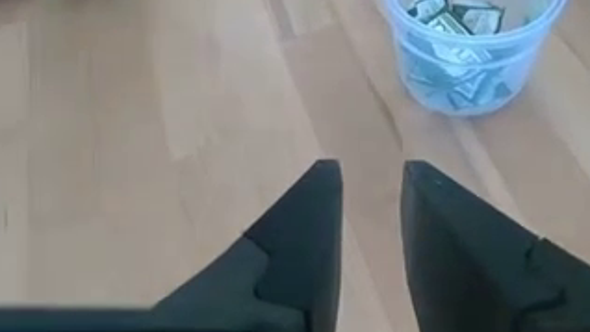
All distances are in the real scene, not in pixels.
How far from point (x=325, y=249) is point (x=73, y=63)?
=> 0.431 m
How far from point (x=236, y=230) is point (x=308, y=60)?
=> 0.141 m
How far from point (x=47, y=290) is point (x=210, y=51)?
=> 0.199 m
Give the depth of point (x=73, y=63) relative to the camera.
=> 0.461 m
Which is farther from the spot the photo was taken from, point (x=325, y=249) or point (x=308, y=60)?
=> point (x=308, y=60)
Is it point (x=47, y=290) or point (x=210, y=51) that's farther from the camera?
=> point (x=210, y=51)
How far is point (x=236, y=230) from where the picture was taken?
=> 0.359 m
